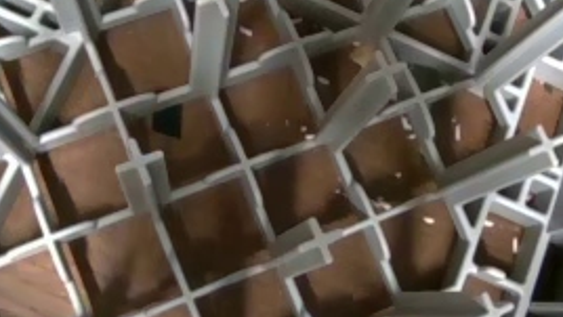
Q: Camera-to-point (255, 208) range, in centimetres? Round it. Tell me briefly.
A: Looks like 27 centimeters.
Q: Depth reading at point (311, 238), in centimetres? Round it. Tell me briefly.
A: About 25 centimeters.
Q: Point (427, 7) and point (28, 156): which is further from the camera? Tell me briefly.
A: I think point (427, 7).
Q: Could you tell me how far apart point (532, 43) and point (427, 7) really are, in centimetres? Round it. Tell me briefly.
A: I'd say 6 centimeters.
